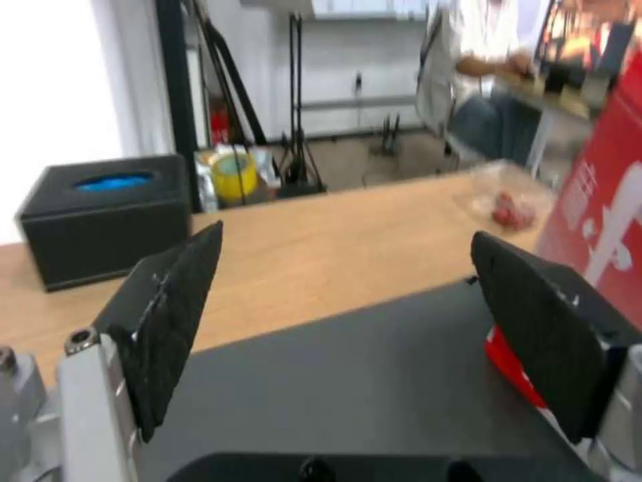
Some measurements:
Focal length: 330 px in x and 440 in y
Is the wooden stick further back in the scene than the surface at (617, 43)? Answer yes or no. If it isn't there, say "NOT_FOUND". NOT_FOUND
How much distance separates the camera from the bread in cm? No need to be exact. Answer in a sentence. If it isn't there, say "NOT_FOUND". NOT_FOUND
Give a pixel on the black tissue box, and its distance along the optical axis in cm. If it isn't there, say "NOT_FOUND". (103, 217), 44cm
